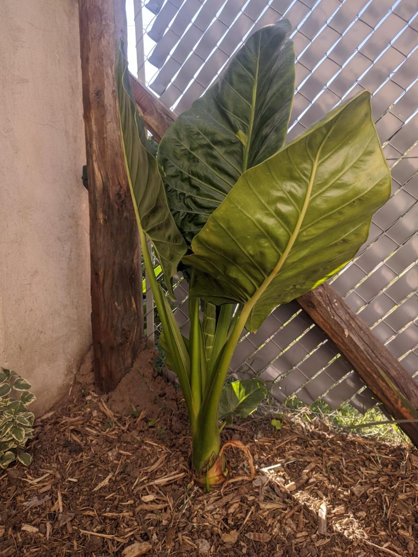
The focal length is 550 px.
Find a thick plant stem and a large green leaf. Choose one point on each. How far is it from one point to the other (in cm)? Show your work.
Thick plant stem: at (167, 328), depth ~ 132.1 cm
Large green leaf: at (146, 179), depth ~ 125.0 cm
Offset in the image plane ~ 35.2 cm
Depth offset = 132.1 - 125.0 = 7.1 cm
Straight-line distance = sqrt(offset in the image plane**2 + depth offset**2) = sqrt(35.2**2 + 7.1**2) = 35.9 cm
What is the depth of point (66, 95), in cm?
159.7
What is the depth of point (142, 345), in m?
1.808
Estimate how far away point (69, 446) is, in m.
1.508
